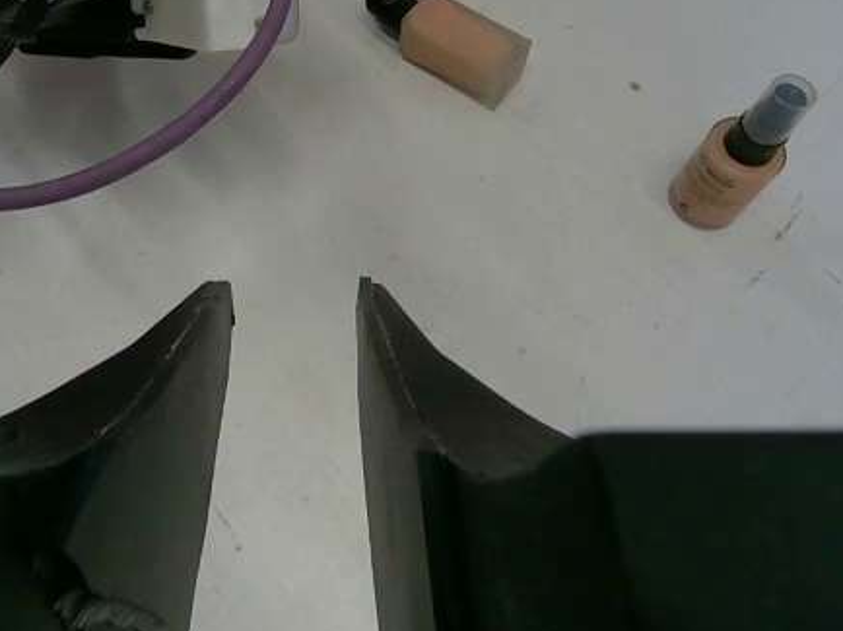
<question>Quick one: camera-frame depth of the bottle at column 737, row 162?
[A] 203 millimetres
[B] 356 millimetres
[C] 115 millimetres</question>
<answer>B</answer>
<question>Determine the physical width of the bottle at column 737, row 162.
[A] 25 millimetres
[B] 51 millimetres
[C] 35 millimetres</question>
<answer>C</answer>
